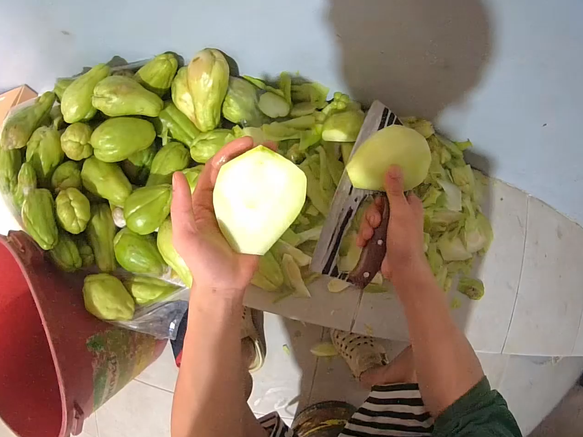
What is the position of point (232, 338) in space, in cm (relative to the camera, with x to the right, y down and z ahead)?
(-5.9, 11.9, 26.0)

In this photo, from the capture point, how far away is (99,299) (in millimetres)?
384

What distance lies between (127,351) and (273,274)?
1.283ft

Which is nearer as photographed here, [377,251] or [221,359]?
[221,359]

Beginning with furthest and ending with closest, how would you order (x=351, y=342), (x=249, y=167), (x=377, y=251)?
(x=351, y=342) → (x=377, y=251) → (x=249, y=167)

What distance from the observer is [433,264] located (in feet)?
1.54

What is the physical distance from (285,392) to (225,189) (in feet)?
2.54

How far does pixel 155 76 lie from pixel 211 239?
350mm

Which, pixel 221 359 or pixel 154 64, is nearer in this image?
pixel 221 359

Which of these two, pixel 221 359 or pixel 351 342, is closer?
pixel 221 359

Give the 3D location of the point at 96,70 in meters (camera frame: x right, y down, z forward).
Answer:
(-0.342, -0.271, 0.360)

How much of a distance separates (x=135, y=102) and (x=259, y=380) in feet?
2.67

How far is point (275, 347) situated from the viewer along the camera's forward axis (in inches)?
30.93

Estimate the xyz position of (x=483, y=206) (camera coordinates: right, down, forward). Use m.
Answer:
(0.424, -0.033, 0.520)

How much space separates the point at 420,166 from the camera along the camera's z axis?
0.31 meters

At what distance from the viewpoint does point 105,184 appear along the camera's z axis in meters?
0.40

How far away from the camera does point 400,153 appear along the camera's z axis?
0.30m

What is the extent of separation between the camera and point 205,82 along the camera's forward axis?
0.38m

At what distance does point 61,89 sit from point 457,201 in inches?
30.65

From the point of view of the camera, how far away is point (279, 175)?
244mm

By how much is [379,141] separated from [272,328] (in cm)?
66.7

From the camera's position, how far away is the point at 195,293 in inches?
9.56

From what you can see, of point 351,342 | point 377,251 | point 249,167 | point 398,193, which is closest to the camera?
point 249,167
